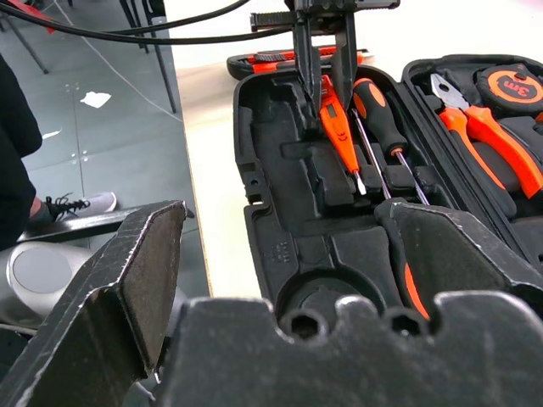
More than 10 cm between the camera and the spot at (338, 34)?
yes

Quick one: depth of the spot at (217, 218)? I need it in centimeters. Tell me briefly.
23.5 cm or so.

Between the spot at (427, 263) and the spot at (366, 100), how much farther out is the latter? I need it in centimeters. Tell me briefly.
Roughly 19.4 cm.

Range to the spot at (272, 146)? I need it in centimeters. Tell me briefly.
The camera is 27.2 cm from the spot at (272, 146).

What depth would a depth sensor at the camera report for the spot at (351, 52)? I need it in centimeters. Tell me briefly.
The depth is 24.8 cm.

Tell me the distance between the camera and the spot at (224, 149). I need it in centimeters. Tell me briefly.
Looks like 27.2 cm.

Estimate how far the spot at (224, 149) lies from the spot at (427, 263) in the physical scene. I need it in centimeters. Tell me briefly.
roughly 21.2 cm

